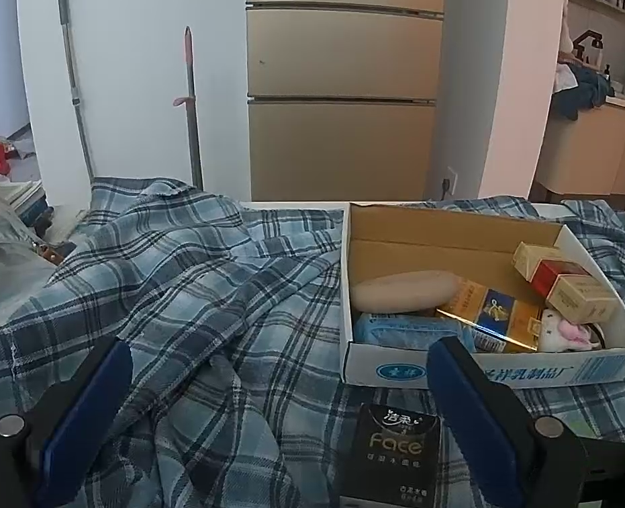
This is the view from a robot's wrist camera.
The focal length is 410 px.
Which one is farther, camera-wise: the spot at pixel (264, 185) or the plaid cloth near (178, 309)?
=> The spot at pixel (264, 185)
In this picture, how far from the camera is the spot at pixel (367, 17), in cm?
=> ~90 centimeters
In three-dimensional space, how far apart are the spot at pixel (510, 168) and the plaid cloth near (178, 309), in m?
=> ~1.32 meters
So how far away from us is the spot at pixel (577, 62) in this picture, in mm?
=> ~1166 millimeters
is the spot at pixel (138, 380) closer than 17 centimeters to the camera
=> No
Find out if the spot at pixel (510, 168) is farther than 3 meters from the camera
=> No
